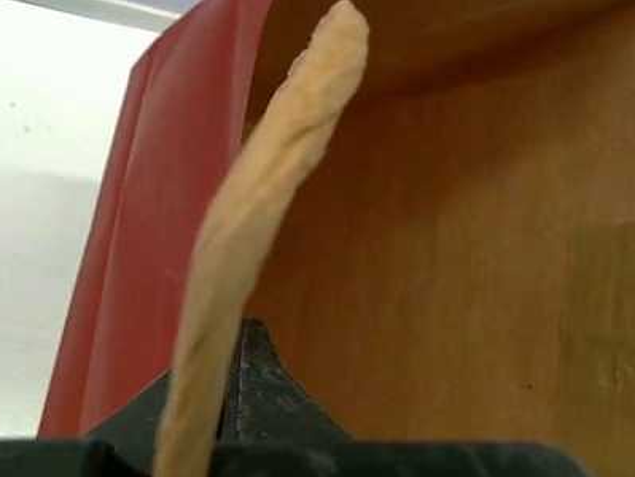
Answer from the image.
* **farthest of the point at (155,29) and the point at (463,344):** point at (155,29)
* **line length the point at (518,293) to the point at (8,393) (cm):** 33.8
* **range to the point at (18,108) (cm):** 51.4
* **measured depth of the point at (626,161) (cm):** 24.4
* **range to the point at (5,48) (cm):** 54.0
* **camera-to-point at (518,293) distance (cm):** 26.3
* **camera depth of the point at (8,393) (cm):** 40.6
